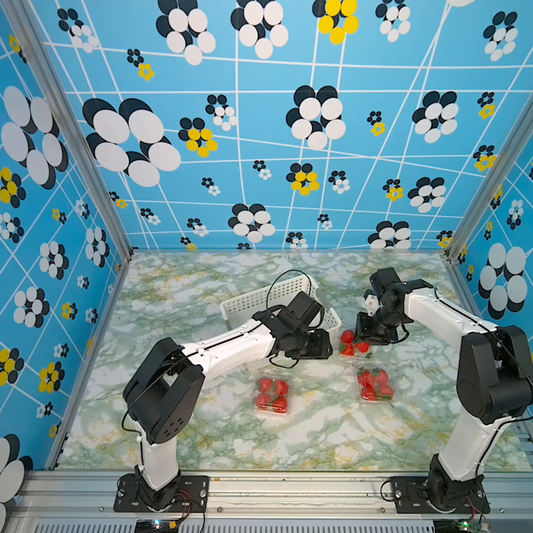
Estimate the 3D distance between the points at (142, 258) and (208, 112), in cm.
56.4
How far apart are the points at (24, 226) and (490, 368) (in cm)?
93.8
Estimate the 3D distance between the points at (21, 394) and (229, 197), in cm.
75.5
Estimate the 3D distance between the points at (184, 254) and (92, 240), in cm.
29.9
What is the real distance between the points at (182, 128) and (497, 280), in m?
1.02
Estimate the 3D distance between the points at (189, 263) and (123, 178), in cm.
33.9
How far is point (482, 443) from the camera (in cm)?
56.2
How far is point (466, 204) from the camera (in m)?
1.11
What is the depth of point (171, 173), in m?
1.03
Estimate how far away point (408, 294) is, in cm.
67.8
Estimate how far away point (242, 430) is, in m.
0.84
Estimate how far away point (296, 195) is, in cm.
109.3
